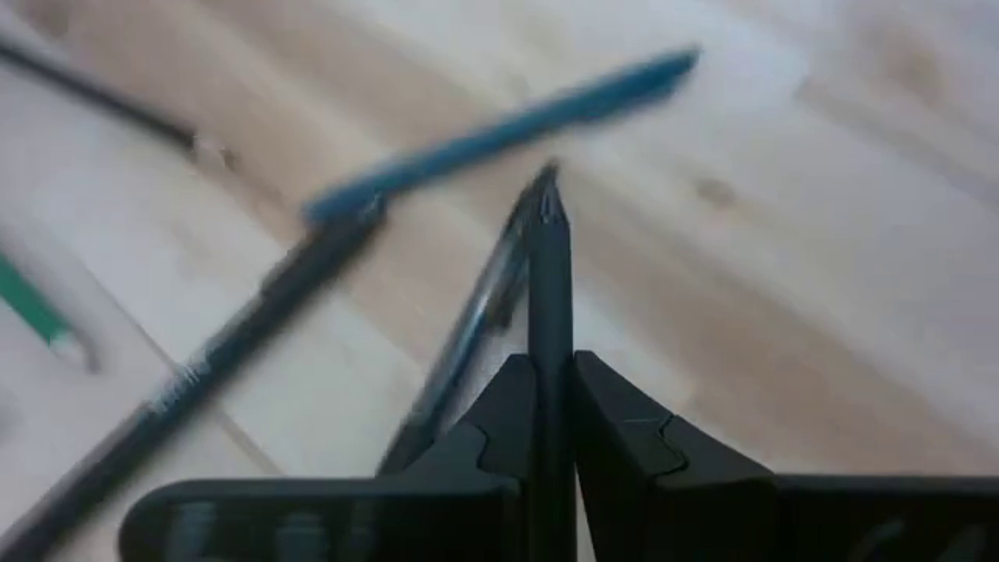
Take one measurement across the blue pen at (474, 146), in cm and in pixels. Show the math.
Physical size ≈ 14.0 cm
Endpoints: (305, 209), (693, 65)
Apparent size = sqrt((693 - 305)^2 + (209 - 65)^2) = 414 px
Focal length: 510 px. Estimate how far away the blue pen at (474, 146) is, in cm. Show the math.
Depth = focal length * physical size / apparent size = 510 * 14.0 / 414 = 17.2 cm
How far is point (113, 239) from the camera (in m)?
0.158
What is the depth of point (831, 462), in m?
0.132
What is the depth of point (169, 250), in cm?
15.6
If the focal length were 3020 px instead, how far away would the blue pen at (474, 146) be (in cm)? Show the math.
Depth = focal length * physical size / apparent size = 3020 * 14.0 / 414 = 102.1 cm
